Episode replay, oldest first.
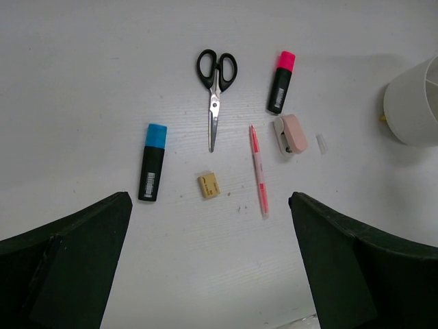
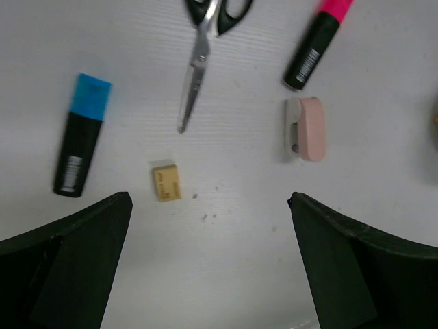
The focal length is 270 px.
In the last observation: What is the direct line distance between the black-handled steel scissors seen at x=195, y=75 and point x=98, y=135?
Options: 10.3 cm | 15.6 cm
10.3 cm
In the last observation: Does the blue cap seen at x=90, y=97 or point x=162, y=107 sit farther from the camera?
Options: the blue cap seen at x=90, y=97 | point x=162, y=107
point x=162, y=107
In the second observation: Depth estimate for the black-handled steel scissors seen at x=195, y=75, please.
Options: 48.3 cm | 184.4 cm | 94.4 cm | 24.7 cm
24.7 cm
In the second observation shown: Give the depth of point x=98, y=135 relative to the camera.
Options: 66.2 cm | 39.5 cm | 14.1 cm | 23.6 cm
23.6 cm
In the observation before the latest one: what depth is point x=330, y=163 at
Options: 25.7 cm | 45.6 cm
45.6 cm
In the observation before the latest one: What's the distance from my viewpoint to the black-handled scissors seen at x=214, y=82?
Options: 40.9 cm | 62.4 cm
40.9 cm
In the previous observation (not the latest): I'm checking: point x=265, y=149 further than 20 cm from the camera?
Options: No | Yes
Yes
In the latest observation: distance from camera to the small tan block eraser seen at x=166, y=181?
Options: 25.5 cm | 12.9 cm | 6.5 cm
25.5 cm
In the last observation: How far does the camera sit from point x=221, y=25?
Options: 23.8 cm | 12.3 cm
23.8 cm
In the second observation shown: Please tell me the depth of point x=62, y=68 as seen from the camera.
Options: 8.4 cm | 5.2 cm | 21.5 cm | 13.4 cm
21.5 cm
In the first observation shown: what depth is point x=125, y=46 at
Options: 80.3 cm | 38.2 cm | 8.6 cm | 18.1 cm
38.2 cm
